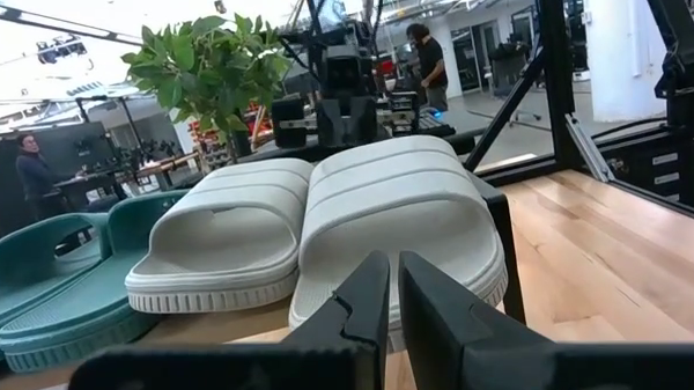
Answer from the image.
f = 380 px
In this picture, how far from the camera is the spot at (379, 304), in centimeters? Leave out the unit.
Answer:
7.1
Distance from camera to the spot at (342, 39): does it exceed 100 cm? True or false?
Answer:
false
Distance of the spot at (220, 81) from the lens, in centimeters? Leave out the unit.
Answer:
61.3
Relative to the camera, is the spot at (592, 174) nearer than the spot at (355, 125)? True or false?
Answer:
false
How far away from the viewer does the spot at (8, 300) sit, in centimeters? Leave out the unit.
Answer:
32.1
